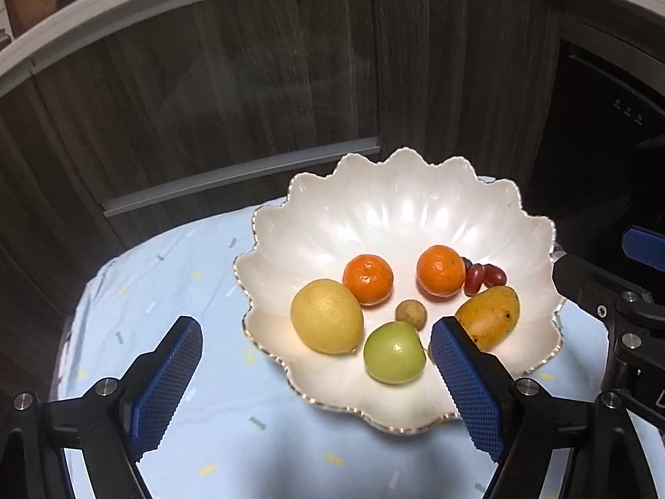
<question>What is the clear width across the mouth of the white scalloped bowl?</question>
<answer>0.269 meters</answer>
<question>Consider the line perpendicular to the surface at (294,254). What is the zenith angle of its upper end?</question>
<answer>47°</answer>
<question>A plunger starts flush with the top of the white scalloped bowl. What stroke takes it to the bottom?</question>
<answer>0.061 meters</answer>
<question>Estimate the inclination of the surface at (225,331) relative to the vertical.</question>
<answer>90°</answer>
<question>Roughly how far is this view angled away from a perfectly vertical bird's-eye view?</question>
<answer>42°</answer>
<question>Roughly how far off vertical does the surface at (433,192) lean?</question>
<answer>39°</answer>
